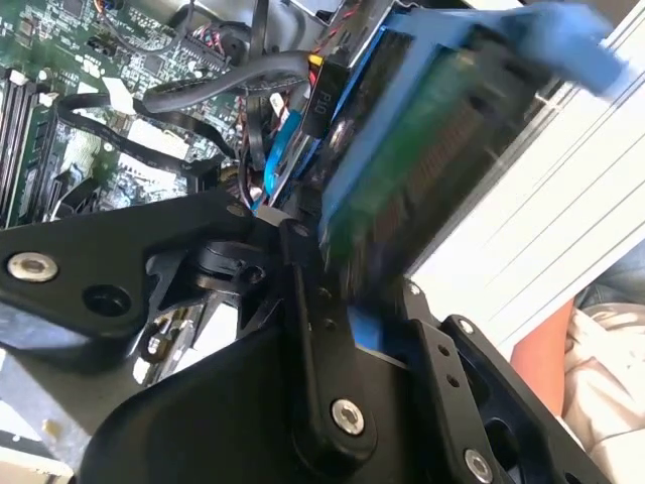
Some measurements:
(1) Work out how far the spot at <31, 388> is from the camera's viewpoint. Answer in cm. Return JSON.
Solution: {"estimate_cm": 6.0}
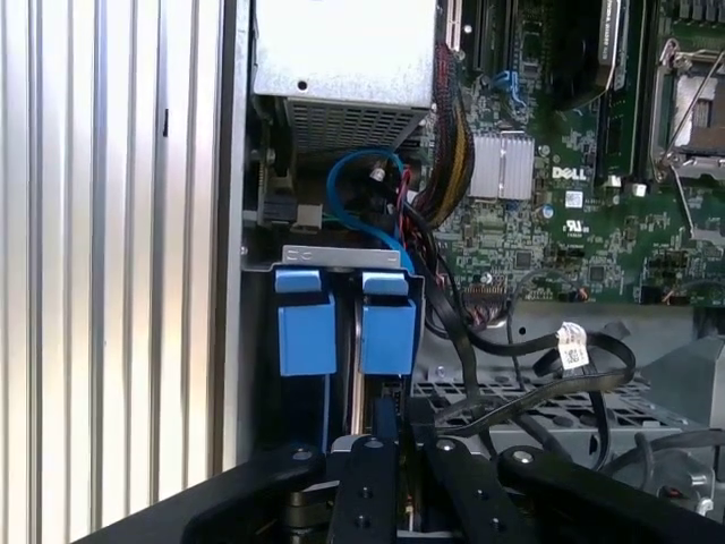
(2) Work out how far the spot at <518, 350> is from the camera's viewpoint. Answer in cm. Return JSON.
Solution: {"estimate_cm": 32.1}
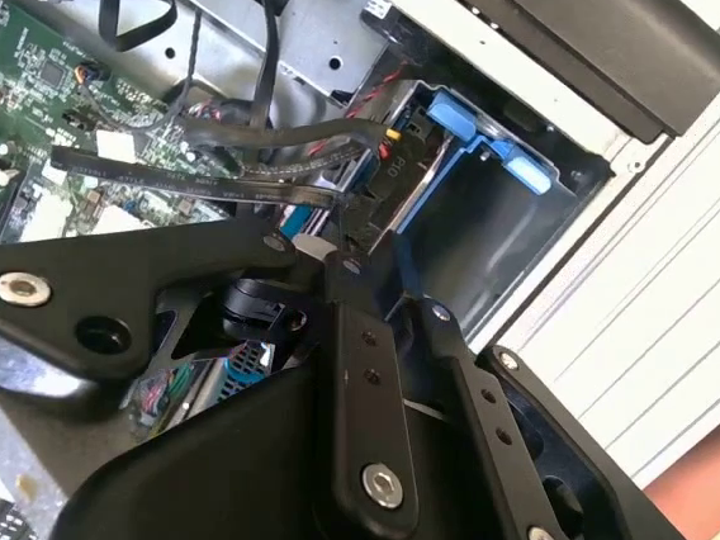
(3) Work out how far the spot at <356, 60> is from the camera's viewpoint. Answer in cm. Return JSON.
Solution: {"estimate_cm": 20.8}
